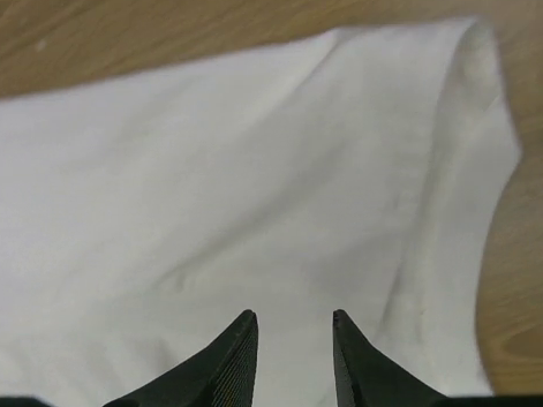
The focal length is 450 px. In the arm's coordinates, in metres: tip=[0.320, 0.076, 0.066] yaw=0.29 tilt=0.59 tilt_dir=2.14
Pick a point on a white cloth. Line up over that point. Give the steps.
White cloth: pixel (296, 181)
Spot straight below the gripper: (319, 269)
Gap right in the image ~ -0.008 m
Gap up in the image ~ 0.038 m
Image right, in the arm's axes = (cos(yaw), sin(yaw)) = (cos(0.29), sin(0.29)) = (0.958, 0.286)
Image up, in the arm's axes = (-sin(yaw), cos(yaw)) = (-0.286, 0.958)
Move = gap right * image right + gap up * image up = -0.008 * (0.958, 0.286) + 0.038 * (-0.286, 0.958) = (-0.019, 0.034) m
Target = tip + move = (0.320, 0.076) + (-0.019, 0.034) = (0.301, 0.110) m
Distance to move = sqrt((-0.019)**2 + 0.034**2) = 0.039 m
Lined up before the move (within 0.02 m)? 0.039 >= 0.02, so no
